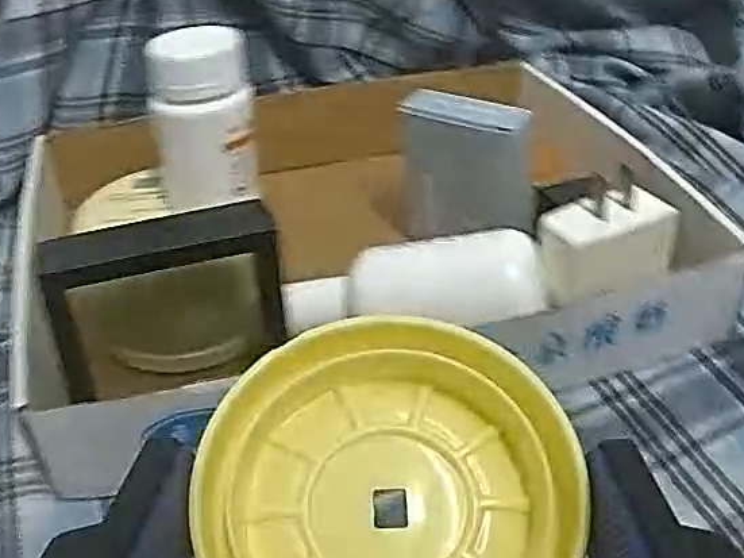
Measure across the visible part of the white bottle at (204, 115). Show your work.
Real size ≈ 3.2 cm
Edges: (153, 124), (252, 107)
Apparent size = √((252 - 153)² + (124 - 107)²) = 100 px
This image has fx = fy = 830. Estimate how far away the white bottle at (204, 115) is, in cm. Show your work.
Depth = focal length × real size / apparent size = 830 × 3.2 / 100 = 26.6 cm
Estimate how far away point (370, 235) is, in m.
0.352
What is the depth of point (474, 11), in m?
0.461
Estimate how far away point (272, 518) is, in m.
0.114
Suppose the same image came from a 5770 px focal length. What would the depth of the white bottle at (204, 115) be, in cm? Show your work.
Depth = focal length × real size / apparent size = 5770 × 3.2 / 100 = 184.6 cm
